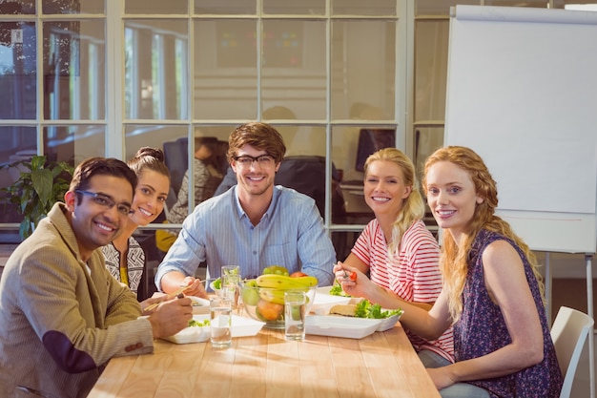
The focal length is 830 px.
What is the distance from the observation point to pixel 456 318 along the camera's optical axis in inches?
98.5

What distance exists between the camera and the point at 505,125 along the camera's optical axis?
371cm

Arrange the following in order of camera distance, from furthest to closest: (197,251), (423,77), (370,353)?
(423,77) > (197,251) > (370,353)

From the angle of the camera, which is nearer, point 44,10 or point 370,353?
point 370,353

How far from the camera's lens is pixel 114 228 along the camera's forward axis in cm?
217

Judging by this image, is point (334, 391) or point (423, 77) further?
point (423, 77)

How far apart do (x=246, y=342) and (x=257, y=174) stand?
1.07m

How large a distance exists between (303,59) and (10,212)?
1.70 m

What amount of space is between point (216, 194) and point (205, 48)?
0.74 meters

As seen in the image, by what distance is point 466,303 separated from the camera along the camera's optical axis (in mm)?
2424

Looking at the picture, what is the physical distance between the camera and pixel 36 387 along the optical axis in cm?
207

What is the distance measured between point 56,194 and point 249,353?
89.2 inches

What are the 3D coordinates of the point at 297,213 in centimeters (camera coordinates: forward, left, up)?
(326, 1, -6)

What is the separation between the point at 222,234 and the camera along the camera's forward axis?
324 centimetres

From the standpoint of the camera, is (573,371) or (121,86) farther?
(121,86)

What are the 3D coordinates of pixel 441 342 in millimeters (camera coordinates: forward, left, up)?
(2844, -486, -488)

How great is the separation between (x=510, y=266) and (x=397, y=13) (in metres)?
2.18

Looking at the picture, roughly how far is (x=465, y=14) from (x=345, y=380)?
2302mm

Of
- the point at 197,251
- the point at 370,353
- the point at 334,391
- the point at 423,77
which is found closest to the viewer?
the point at 334,391

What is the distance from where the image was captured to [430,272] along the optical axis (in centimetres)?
285

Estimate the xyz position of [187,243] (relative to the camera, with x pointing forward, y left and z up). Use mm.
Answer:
(3229, 430, -174)

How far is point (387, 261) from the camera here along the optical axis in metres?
3.13

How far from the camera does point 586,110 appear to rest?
3.63 meters
